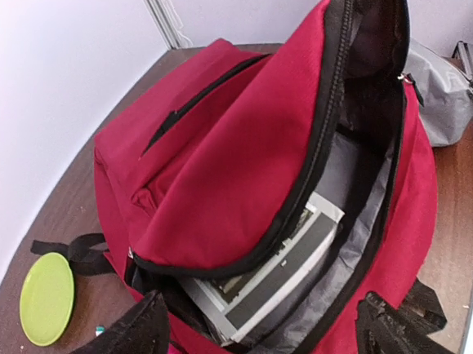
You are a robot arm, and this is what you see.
**Question:** Which way does the black strap at (87, 262) need to move, left or right, to be horizontally centred in the photo?
**Answer:** Right

**Question:** Quick question: if the gripper goes left, does it move away from the green plate at (48, 290)? Reply YES or NO.
**Answer:** NO

